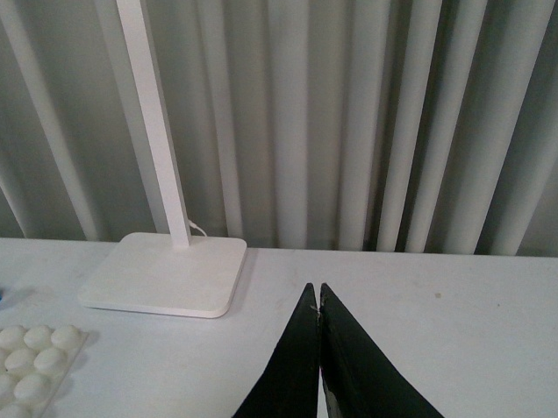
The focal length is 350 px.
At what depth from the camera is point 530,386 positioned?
35.0 centimetres

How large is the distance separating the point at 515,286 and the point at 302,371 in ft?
1.73

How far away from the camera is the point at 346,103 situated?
49.5 cm

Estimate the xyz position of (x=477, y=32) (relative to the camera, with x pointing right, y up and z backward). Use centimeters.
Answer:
(23.0, 20.5, -40.4)

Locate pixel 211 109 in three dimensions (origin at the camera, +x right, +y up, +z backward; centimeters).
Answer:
(-10.1, 14.8, -52.0)

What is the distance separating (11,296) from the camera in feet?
1.53

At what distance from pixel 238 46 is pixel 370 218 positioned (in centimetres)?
32.9

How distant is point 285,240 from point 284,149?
6.39 inches

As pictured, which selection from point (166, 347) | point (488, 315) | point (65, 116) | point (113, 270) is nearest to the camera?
point (166, 347)

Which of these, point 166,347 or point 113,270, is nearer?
point 166,347

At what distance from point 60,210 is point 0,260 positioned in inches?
5.04

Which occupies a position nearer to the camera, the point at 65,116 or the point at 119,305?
the point at 119,305

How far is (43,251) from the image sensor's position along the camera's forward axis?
0.56 m

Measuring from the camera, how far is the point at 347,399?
6.7 centimetres

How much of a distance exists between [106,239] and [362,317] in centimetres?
47.9

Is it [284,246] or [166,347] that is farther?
[284,246]

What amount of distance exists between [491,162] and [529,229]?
14.9cm

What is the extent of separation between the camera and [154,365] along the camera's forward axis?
1.228ft

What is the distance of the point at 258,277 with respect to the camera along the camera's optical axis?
1.632 feet

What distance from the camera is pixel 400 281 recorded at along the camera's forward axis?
0.49 m

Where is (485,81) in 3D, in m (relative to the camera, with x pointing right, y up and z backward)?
(0.265, 0.165, -0.447)

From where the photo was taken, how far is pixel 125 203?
0.62 meters

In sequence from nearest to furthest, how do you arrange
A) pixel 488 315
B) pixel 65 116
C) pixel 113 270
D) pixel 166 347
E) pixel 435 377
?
1. pixel 435 377
2. pixel 166 347
3. pixel 488 315
4. pixel 113 270
5. pixel 65 116
